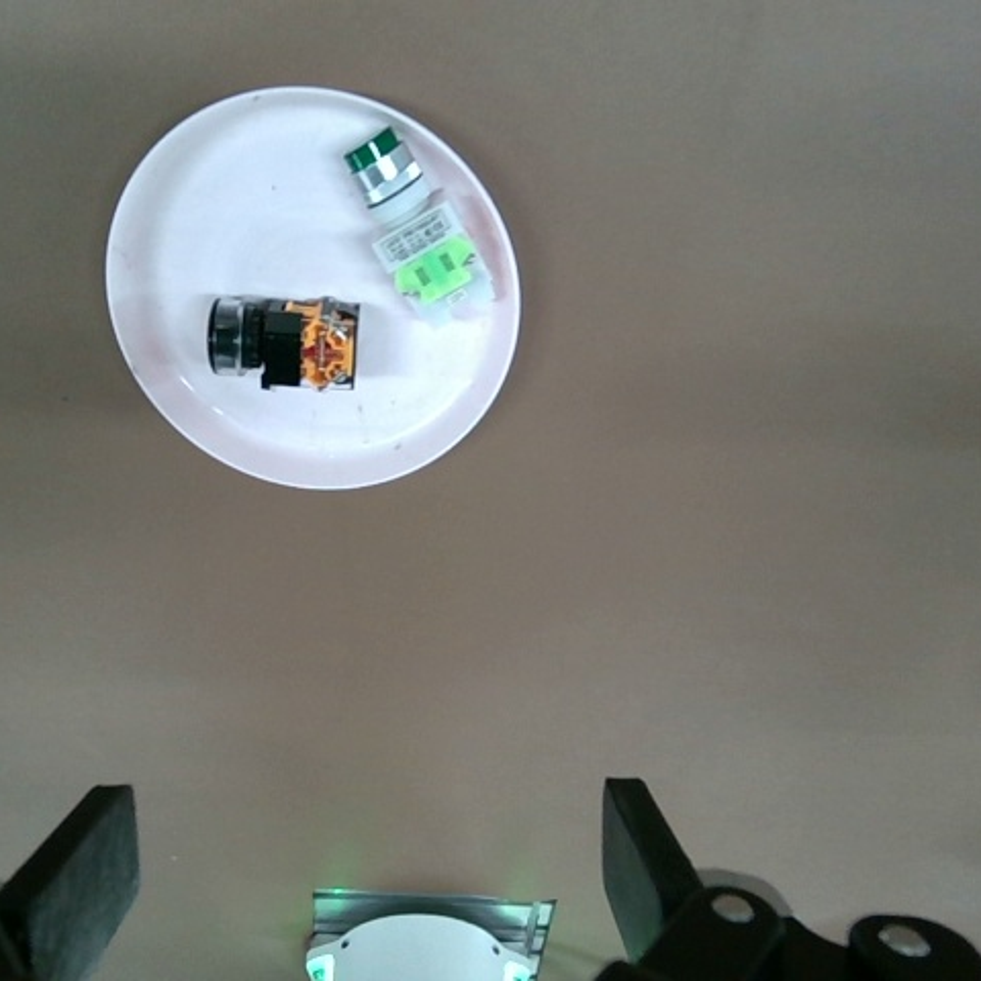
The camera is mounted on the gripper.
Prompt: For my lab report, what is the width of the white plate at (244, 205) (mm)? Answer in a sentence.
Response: The real width of the white plate at (244, 205) is roughly 185 millimeters.

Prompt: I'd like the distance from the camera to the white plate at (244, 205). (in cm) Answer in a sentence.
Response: The white plate at (244, 205) has a depth from the camera of 35.0 centimeters.

